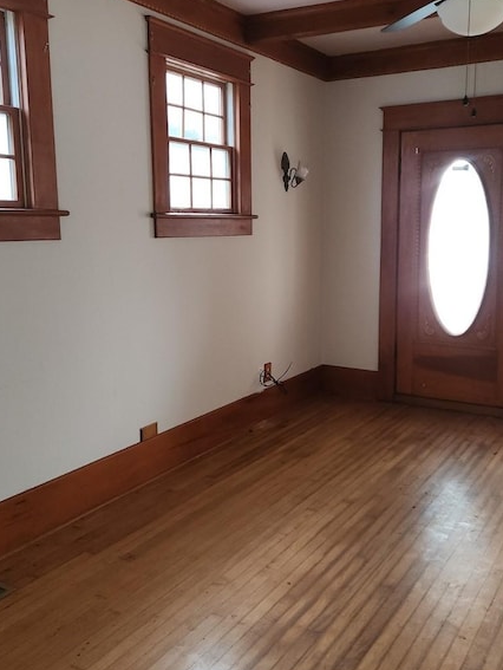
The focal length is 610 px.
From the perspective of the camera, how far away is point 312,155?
16.2 ft

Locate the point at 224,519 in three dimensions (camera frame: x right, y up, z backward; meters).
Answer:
(-0.13, -0.92, -3.14)

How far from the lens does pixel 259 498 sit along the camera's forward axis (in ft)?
11.0

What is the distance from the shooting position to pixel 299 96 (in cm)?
467

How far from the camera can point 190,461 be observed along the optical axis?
3.89 metres

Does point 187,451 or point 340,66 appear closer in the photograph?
point 187,451

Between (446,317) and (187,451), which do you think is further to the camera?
(446,317)

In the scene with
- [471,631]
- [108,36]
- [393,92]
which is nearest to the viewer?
[471,631]

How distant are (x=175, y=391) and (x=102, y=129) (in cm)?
157

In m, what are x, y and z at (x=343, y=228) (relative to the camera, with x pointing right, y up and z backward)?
(0.78, 0.90, -5.08)

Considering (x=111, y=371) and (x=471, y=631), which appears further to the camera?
(x=111, y=371)

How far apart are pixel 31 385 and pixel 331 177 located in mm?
3157

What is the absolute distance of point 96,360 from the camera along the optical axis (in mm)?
3213

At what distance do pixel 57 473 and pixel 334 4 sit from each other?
3.14 m

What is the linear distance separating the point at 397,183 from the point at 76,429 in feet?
10.1

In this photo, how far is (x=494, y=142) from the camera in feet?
14.1

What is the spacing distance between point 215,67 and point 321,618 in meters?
3.12

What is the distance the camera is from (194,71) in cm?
368

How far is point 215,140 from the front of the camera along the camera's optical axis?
3959mm

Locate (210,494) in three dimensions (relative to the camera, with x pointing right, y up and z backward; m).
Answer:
(-0.22, -0.87, -3.42)

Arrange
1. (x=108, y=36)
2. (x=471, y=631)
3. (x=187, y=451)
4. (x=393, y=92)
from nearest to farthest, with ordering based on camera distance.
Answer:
(x=471, y=631), (x=108, y=36), (x=187, y=451), (x=393, y=92)

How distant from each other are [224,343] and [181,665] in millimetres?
2262

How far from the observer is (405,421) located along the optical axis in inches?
180
